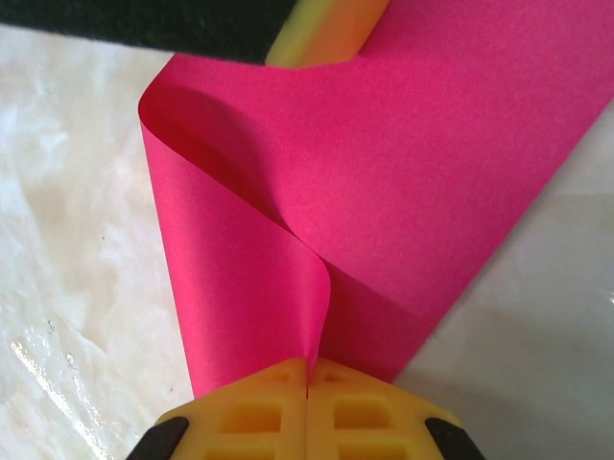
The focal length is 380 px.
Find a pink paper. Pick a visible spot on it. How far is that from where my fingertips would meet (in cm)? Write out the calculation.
Where the fingertips would meet: pixel (309, 376), depth ≈ 9.3 cm
Pink paper: pixel (393, 163), depth ≈ 8.1 cm
Ahead = object depth - fingertip depth = 8.1 - 9.3 = -1.2 cm
Right of the fingertips ≈ 1.8 cm
Down from the fingertips ≈ -5.1 cm
Total distance = √(ahead² + right² + down²) = √((-1.2)² + 1.8² + (-5.1)²) = 5.5 cm
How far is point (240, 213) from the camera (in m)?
0.099
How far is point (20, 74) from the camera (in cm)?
13.8
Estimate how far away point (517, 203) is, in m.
0.072
